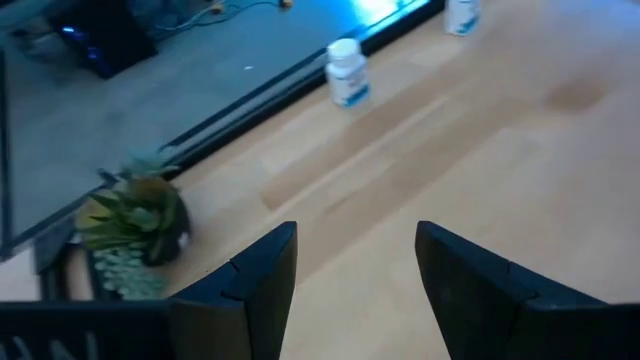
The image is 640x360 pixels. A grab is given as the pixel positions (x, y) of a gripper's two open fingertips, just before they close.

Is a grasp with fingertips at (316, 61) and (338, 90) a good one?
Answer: No

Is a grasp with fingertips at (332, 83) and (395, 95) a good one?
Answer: No

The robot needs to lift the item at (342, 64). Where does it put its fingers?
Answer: [[317, 74], [375, 60]]

